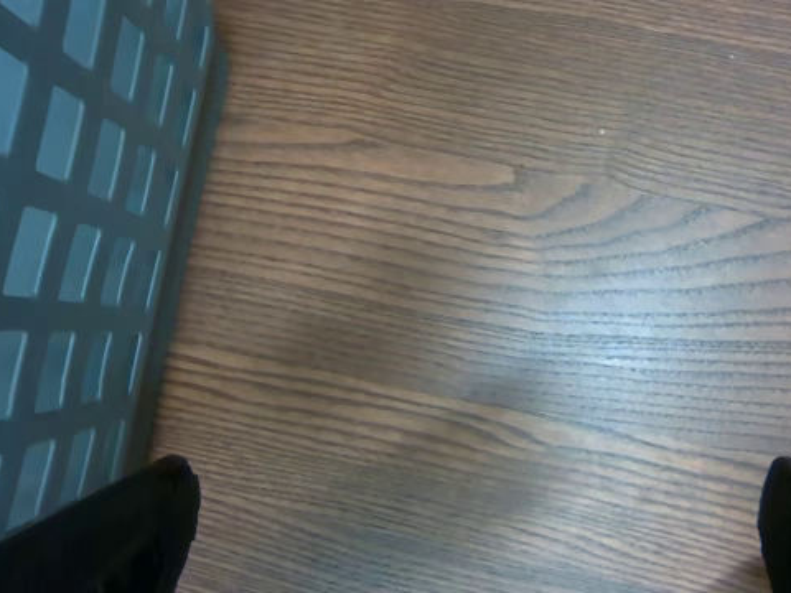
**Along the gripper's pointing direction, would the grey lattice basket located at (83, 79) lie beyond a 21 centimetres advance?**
No

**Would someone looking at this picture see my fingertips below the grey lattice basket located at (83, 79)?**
Yes.

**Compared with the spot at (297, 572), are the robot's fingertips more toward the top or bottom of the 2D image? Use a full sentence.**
The robot's fingertips are closer to the top edge than the spot at (297, 572).

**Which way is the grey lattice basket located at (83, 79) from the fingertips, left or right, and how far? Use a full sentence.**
To be in line with the grey lattice basket located at (83, 79), the fingertips should slide 12.0 centimetres left.

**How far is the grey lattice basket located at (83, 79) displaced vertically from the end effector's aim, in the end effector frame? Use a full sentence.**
Measured in the wrist cam image, the grey lattice basket located at (83, 79)'s vertical distance from the end effector's aim line is 6.1 centimetres up.

